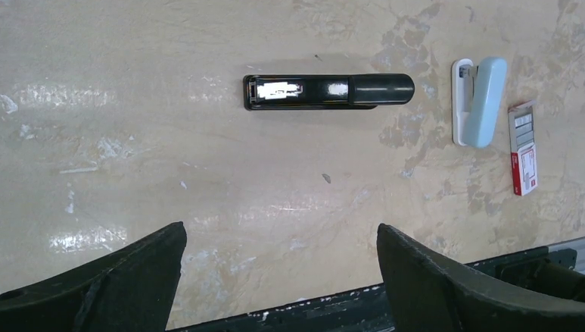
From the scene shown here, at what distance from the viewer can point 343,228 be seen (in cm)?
37.1

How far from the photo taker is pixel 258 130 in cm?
31.6

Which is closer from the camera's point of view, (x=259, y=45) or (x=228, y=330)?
(x=259, y=45)

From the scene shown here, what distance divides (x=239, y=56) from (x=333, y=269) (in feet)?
0.826

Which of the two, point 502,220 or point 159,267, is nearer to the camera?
point 159,267

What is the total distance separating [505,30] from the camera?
422 millimetres

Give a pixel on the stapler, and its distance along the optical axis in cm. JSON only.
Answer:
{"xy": [328, 90], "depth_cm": 28.2}

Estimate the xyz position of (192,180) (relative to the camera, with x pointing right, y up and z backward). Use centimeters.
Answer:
(-9.1, -1.3, -29.9)

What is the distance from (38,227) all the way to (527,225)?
0.632 metres

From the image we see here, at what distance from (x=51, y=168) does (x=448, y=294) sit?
0.291 metres

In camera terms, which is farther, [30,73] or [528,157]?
[528,157]

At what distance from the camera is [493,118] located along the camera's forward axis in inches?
14.88

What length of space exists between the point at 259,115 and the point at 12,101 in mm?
189

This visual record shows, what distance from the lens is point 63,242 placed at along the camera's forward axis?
10.54 inches

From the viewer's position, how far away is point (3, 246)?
25.3 cm

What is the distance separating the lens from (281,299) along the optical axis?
355 millimetres

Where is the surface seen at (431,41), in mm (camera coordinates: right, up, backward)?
(163, 145, -379)

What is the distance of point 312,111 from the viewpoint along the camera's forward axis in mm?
335
